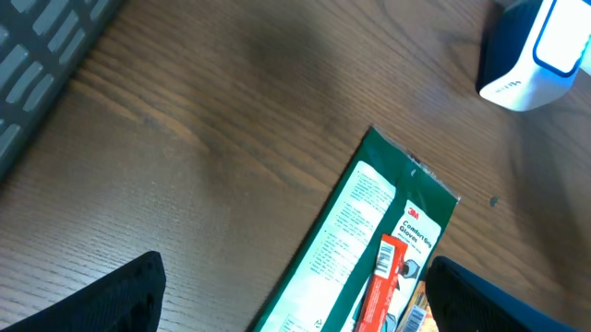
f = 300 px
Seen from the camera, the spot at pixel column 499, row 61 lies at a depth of 37 cm.
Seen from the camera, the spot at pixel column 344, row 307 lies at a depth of 28 cm.
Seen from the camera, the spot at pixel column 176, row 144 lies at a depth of 26 cm.
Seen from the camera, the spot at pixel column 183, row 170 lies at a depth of 26 cm.
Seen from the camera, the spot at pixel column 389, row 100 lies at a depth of 34 cm.
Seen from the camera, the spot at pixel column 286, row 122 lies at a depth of 29 cm.
